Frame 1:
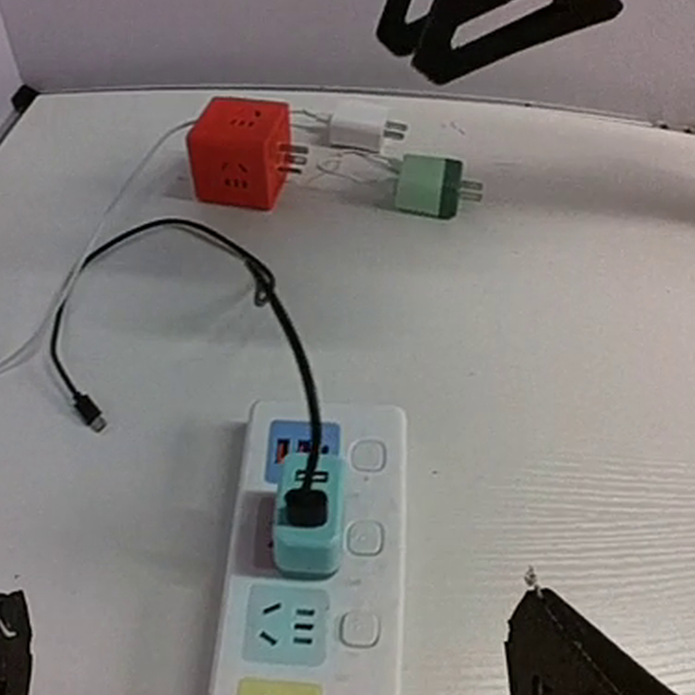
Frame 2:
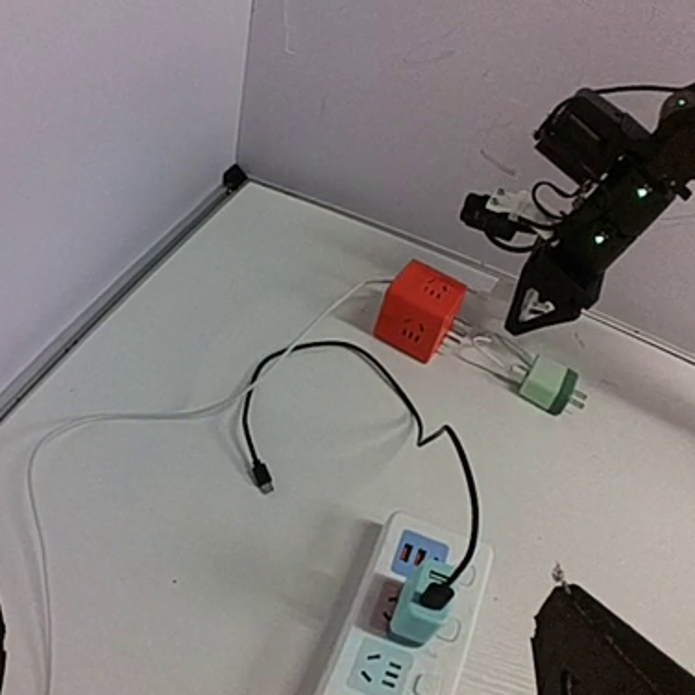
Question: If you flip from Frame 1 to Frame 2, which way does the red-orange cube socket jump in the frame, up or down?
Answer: Down.

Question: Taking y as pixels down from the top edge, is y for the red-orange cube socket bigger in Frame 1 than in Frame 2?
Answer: No.

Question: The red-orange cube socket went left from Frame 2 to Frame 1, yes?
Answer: Yes.

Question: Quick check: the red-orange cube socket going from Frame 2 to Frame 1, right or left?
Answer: Left.

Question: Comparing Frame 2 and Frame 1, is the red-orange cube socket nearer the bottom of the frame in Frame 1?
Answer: No.

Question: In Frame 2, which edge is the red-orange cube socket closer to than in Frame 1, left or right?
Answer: Right.

